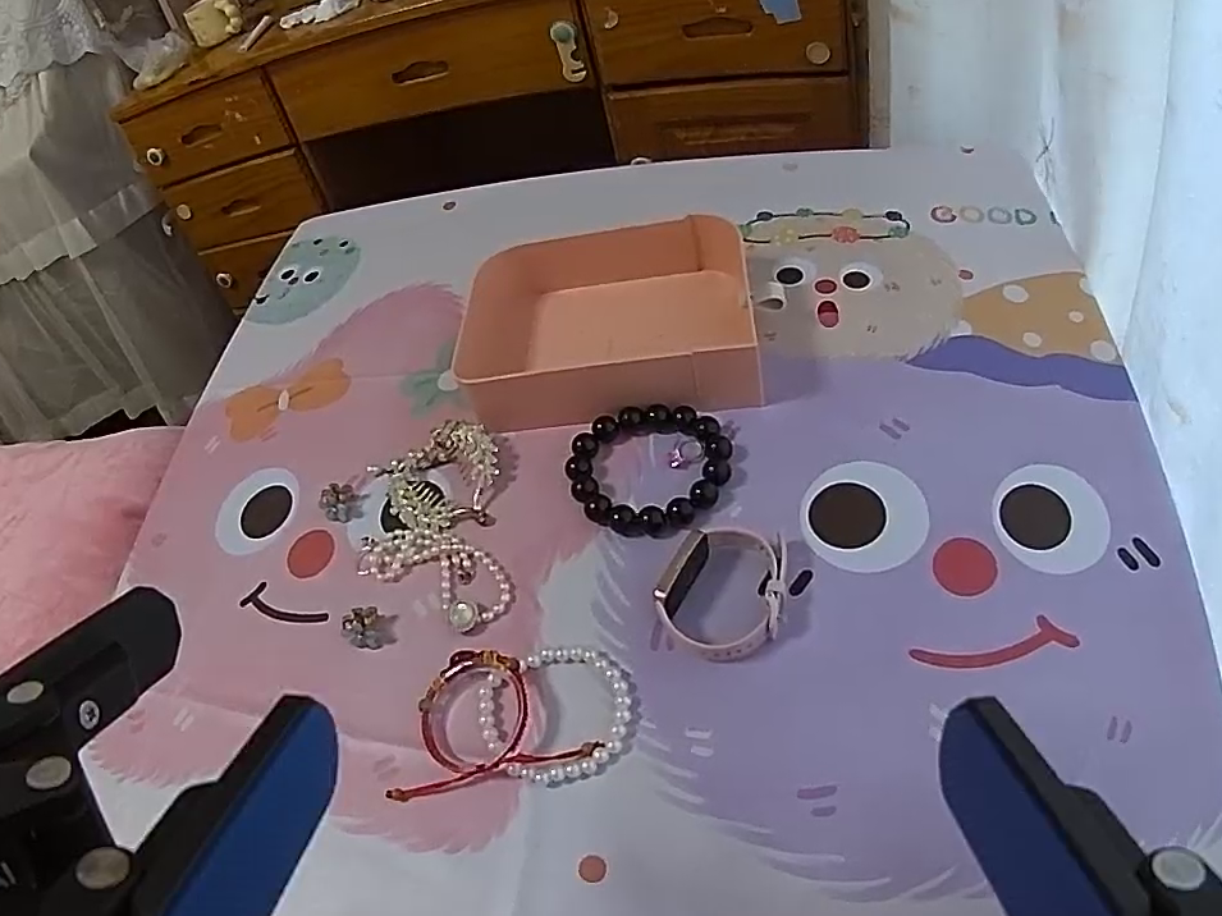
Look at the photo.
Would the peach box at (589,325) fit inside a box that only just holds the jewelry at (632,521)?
No.
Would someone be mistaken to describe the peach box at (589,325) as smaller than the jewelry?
Yes.
